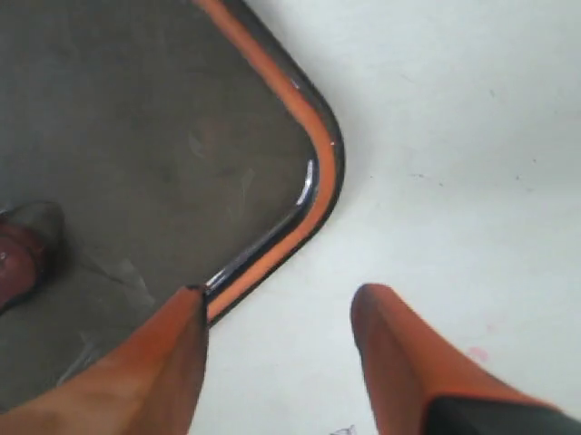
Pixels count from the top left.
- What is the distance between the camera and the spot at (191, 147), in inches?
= 6.5
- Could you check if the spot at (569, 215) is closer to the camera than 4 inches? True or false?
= False.
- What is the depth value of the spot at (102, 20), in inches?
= 5.8
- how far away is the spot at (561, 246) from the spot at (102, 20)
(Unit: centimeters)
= 20.5
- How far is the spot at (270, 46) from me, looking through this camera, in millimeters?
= 149
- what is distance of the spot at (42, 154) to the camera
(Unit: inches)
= 6.3
